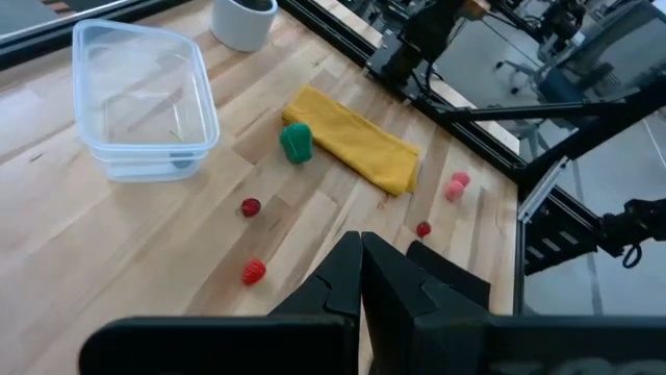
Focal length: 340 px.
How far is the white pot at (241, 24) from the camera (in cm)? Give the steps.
Actual size ≈ 9.4 cm
Opposite edges: (211, 26), (270, 26)
Size in the image = 270 − 211 = 59 px
Depth = focal length × actual size ÷ size in the image = 340 × 9.4 ÷ 59 = 54.2 cm
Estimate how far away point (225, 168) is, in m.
0.43
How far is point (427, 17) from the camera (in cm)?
60.3
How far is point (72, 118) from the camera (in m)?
0.38
